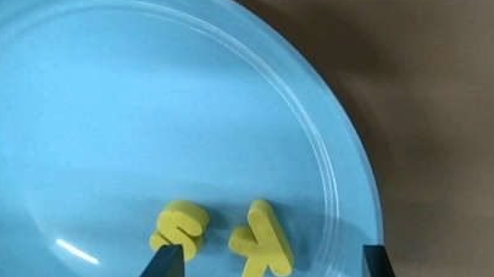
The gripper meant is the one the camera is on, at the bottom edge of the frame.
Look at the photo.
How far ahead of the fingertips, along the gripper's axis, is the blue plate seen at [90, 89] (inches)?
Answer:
about 0.8 in
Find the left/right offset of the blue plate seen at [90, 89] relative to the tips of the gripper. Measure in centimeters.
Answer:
left 7.0 cm
